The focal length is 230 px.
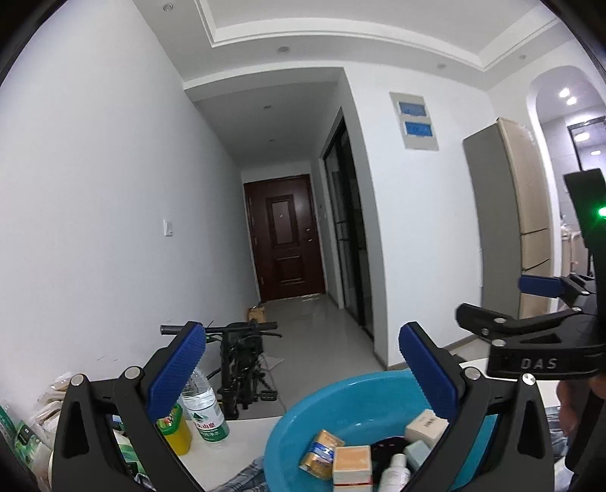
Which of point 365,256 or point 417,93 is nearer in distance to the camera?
point 417,93

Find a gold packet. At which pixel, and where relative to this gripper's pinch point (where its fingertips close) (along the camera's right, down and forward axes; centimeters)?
(322, 448), offset (3.1, 27.3, 14.4)

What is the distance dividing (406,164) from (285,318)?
2.53 metres

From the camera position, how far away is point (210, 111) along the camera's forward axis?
1.82 metres

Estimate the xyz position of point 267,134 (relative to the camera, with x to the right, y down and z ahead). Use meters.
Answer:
(-0.454, -1.567, 2.698)

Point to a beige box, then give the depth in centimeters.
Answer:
(425,425), 25.4 centimeters

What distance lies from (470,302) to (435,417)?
175.7cm

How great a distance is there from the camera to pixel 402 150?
1430 mm

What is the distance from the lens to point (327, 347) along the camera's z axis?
218.1 cm

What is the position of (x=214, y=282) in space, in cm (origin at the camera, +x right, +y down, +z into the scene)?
(-74.5, 22.7, 185.3)

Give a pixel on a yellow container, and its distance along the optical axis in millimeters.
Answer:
(175,430), 281 millimeters

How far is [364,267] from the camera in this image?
93.59 inches

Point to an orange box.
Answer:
(352, 461)

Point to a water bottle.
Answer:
(204, 408)

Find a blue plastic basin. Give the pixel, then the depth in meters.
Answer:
(341, 394), 0.369 meters

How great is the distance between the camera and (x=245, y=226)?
3811 millimetres

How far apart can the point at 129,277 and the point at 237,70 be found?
1615 millimetres

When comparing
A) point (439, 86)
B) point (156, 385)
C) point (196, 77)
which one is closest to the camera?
point (156, 385)

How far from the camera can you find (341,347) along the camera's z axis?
2130 mm

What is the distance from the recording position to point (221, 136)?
2.46m

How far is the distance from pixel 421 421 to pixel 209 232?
1.97 m

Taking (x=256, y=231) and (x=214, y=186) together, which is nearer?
(x=214, y=186)

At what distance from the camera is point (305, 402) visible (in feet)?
1.13
